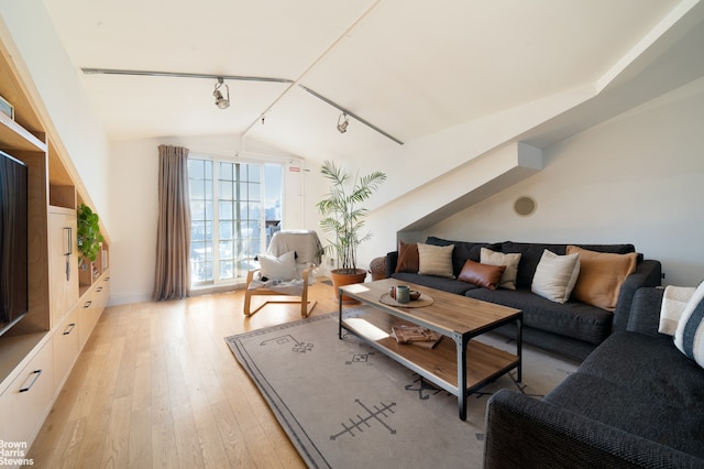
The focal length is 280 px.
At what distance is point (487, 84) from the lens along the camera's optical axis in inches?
89.8

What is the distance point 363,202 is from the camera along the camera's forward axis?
14.1 feet

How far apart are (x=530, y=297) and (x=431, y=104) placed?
6.45 ft

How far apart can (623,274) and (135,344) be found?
13.1 feet

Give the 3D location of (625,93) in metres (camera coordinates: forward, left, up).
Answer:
(2.23, -2.15, 1.11)

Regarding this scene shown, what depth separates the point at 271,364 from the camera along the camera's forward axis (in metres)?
2.09

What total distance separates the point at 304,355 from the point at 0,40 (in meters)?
2.28

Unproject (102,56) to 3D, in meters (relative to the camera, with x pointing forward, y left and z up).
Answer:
(1.92, 1.68, 1.20)

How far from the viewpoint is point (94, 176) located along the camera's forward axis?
2648mm

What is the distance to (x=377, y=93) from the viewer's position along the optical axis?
2729mm

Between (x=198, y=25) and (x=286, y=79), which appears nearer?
(x=198, y=25)

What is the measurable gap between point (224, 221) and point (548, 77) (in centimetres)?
421

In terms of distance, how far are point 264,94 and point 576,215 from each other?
3501mm

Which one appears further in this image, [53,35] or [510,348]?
[510,348]

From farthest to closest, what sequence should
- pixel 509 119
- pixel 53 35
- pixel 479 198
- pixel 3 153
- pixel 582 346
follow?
pixel 479 198, pixel 509 119, pixel 582 346, pixel 53 35, pixel 3 153

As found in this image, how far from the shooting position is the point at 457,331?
61.3 inches

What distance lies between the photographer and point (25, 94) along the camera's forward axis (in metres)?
1.36

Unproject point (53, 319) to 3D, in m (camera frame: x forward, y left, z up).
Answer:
(1.65, 1.74, -0.50)

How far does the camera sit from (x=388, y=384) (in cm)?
184

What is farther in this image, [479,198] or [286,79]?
[479,198]

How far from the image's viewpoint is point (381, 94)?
274cm

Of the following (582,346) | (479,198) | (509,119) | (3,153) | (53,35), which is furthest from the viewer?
(479,198)

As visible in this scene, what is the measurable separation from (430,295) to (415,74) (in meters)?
1.83
